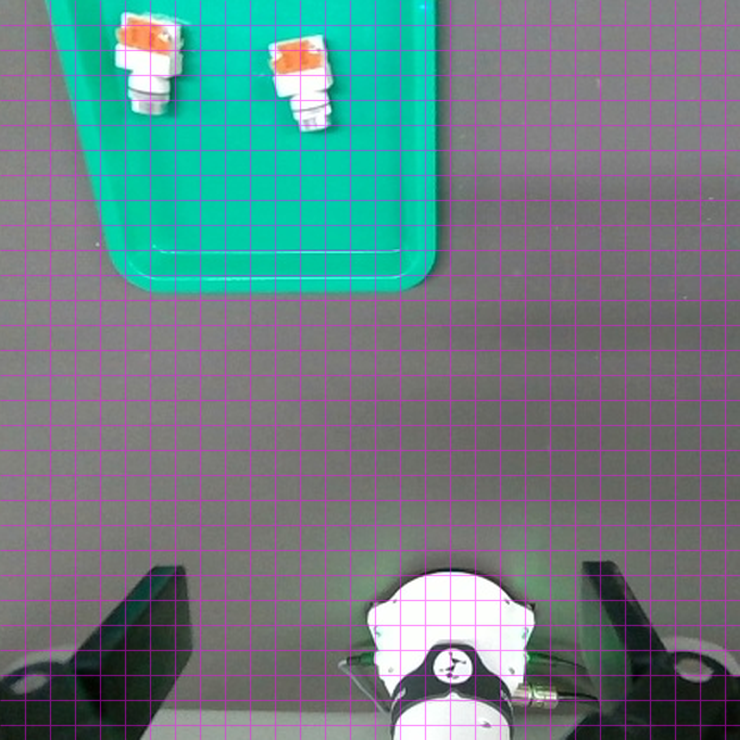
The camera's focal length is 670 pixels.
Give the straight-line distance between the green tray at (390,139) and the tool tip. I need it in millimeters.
424 mm
